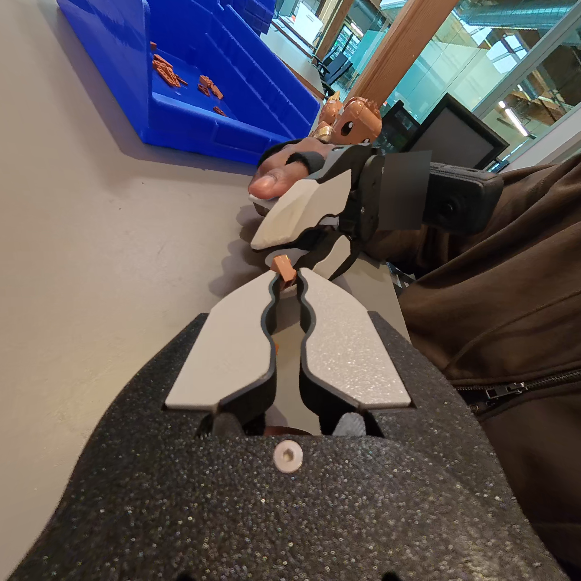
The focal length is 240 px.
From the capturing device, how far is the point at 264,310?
3.80 inches

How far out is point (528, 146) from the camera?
1796 mm

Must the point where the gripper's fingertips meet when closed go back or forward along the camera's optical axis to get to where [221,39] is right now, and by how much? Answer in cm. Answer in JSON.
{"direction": "forward", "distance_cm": 24.5}

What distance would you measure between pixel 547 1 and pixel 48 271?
15.680ft

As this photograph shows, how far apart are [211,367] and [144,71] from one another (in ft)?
0.804

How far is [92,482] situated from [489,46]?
5101 mm

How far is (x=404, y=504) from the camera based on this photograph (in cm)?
4.3

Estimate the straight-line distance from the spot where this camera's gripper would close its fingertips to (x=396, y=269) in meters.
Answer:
0.353

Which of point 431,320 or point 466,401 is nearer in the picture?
point 466,401

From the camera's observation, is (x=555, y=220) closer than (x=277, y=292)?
No

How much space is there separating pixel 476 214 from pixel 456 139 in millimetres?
844

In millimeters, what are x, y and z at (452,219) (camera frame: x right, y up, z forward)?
(120, 53, 181)

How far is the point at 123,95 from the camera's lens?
0.782ft

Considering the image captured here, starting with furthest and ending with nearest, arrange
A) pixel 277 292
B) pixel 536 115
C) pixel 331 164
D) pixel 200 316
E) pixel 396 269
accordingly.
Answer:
1. pixel 536 115
2. pixel 396 269
3. pixel 331 164
4. pixel 277 292
5. pixel 200 316

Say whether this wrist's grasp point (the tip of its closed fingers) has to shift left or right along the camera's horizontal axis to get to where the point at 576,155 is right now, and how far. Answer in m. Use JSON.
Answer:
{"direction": "right", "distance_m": 0.329}

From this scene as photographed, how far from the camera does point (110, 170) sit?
0.659 ft

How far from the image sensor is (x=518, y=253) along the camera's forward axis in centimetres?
29.3

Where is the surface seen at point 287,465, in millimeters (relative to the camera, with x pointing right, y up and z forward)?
(-1, -38, 53)

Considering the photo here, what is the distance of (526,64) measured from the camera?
2114mm

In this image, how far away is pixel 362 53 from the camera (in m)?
4.438

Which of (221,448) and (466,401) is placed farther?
(466,401)

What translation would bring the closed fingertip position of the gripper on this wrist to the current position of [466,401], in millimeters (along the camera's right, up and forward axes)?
(187, -127, 114)

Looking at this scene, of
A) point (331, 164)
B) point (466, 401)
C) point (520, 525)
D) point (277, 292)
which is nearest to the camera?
point (520, 525)

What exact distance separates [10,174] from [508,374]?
1.397 ft

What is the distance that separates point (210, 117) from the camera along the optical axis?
23.9cm

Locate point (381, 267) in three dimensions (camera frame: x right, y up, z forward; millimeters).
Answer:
(145, 37, 387)

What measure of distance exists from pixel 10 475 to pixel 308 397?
0.388ft
